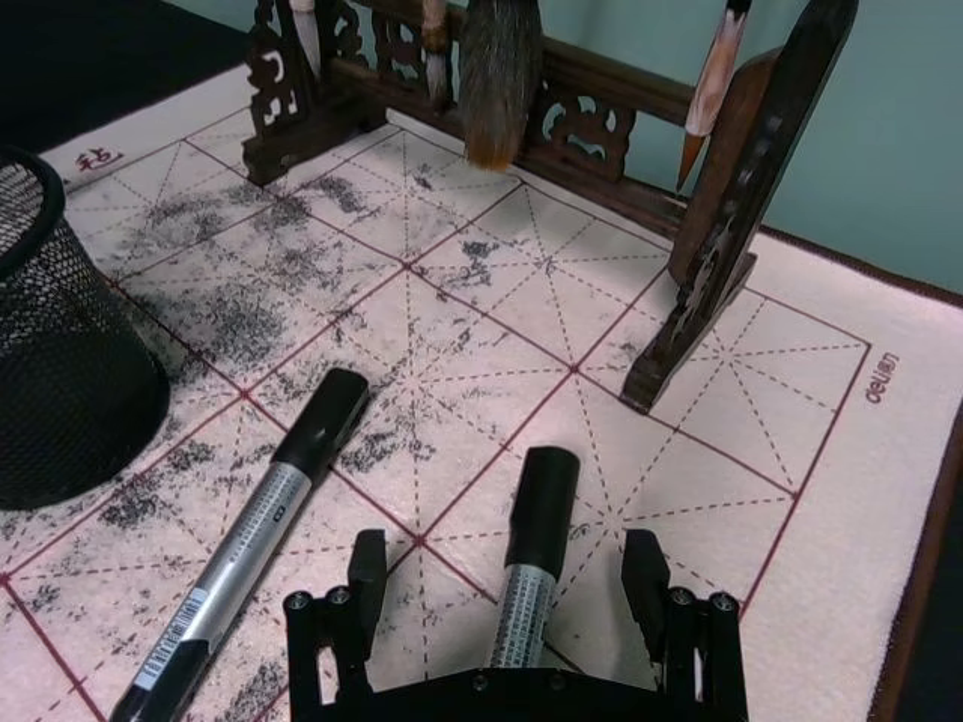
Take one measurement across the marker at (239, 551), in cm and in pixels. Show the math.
True size ≈ 1.6 cm
Edge pixels: (223, 541), (264, 566)
Apparent size = √((264 − 223)² + (566 − 541)²) = 48 px
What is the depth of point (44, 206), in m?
0.174
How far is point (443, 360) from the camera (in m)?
0.261
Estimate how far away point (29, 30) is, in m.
0.468
